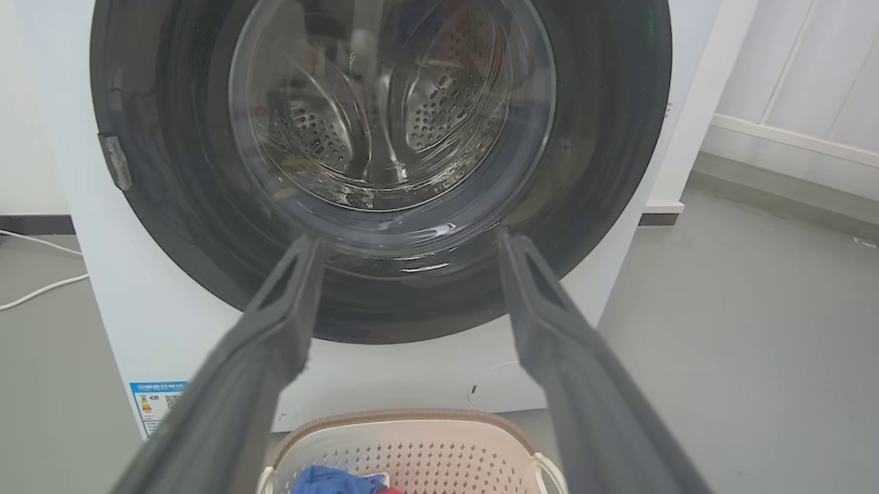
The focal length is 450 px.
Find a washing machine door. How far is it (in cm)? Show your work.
Position in the image: (157, 114)
Endpoints: (97, 124), (658, 124)
Size in pixels = 658 - 97 = 561 px
Real size: about 48.5 cm
Depth = focal length * real size / size in pixels = 450 * 48.5 / 561 = 38.9 cm
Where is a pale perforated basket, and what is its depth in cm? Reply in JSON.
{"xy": [404, 440], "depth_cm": 54.3}
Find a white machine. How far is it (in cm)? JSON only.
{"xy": [110, 298], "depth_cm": 46.6}
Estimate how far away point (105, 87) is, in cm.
33.8
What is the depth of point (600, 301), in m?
0.594
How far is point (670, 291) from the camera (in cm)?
105.2
